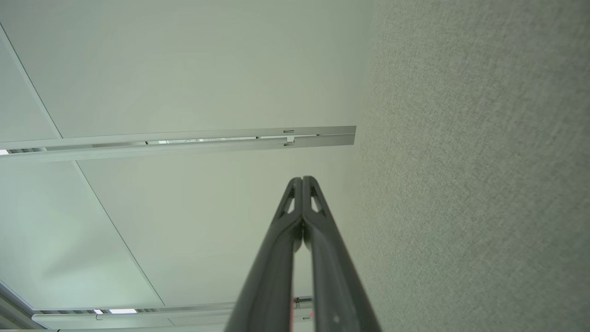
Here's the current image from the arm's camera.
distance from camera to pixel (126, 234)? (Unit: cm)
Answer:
100.9 cm
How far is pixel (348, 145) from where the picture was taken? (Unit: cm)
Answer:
81.4 cm
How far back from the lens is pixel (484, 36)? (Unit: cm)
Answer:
14.1 cm
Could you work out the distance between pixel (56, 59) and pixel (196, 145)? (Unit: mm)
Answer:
465 mm
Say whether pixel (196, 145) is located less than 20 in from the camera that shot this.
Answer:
No
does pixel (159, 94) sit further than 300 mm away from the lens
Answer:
Yes
